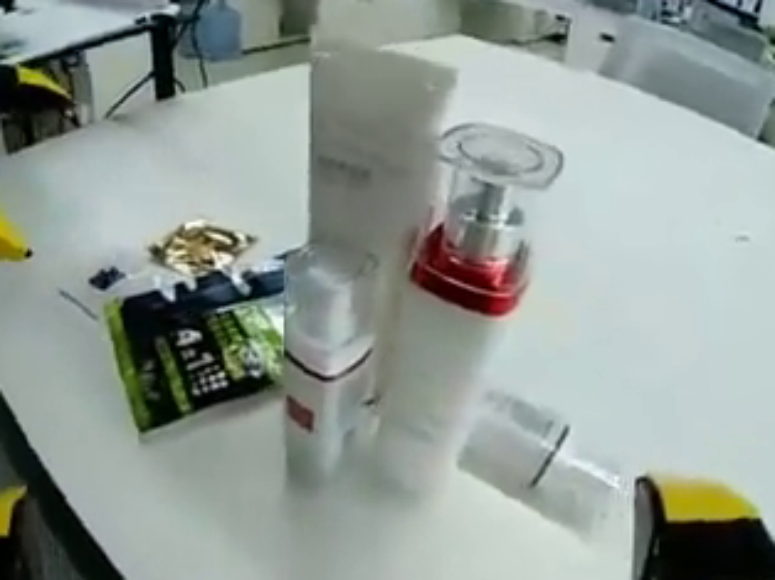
Question: Would the red-collared pump bottle at pixel (467,287) go between two walls 0.8 inches apart? Yes or no?
Answer: no

